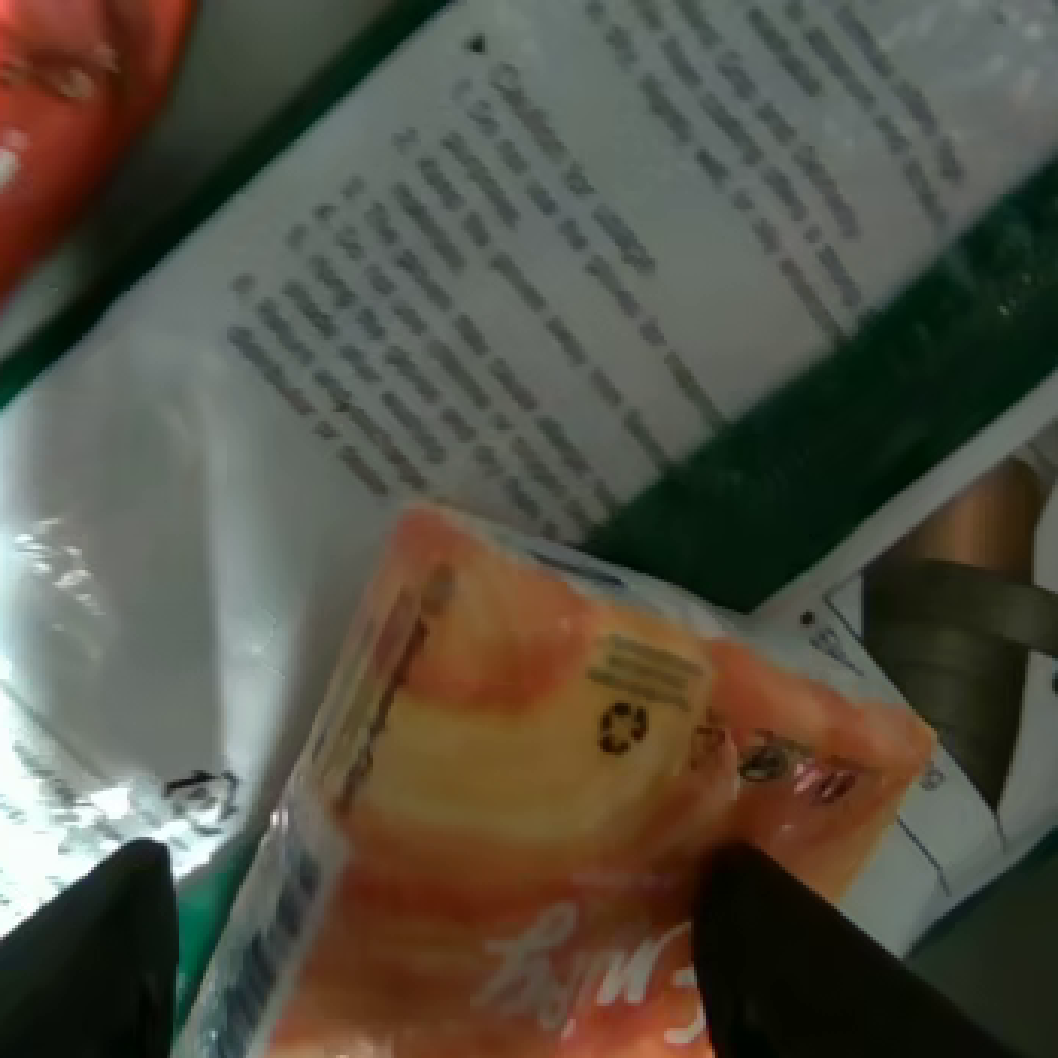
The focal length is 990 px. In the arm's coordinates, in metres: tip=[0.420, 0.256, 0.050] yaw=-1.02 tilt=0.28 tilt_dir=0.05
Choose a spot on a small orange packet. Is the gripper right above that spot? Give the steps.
Small orange packet: pixel (519, 653)
Where the gripper would land: (418, 895)
Gap right in the image ≈ 0.006 m
Gap up in the image ≈ 0.028 m
Image right, in the arm's axes = (cos(yaw), sin(yaw)) = (cos(-1.02), sin(-1.02)) = (0.523, -0.852)
Image up, in the arm's axes = (-sin(yaw), cos(yaw)) = (0.852, 0.523)
Move = gap right * image right + gap up * image up = 0.006 * (0.523, -0.852) + 0.028 * (0.852, 0.523) = (0.027, 0.010) m
New position = tip + move = (0.420, 0.256) + (0.027, 0.010) = (0.447, 0.266) m
Length of the move = sqrt(0.027^2 + 0.010^2) = 0.029 m
Lined up (within 0.02 m)? 0.029 >= 0.02, so no
